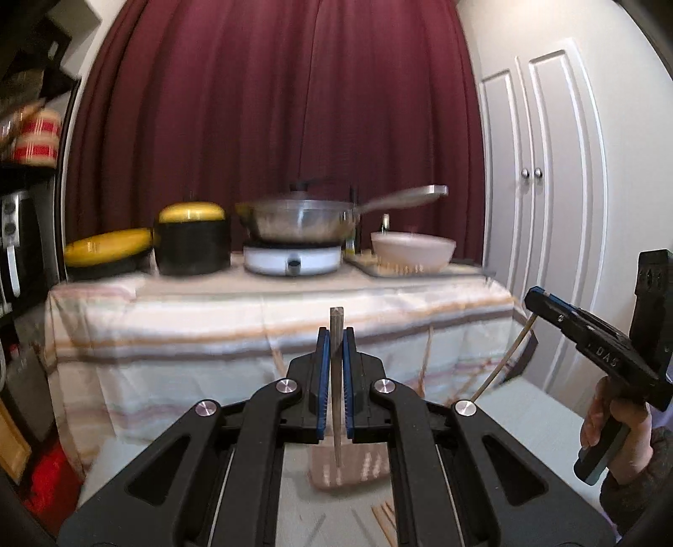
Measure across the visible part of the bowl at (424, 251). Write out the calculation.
Real size ≈ 20.5 cm
Edge pixels: (372, 243), (451, 257)
Size in the image = √((451 - 372)² + (257 - 243)²) = 80 px
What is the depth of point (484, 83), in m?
0.884
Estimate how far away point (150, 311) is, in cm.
40.6
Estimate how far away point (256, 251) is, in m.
0.565
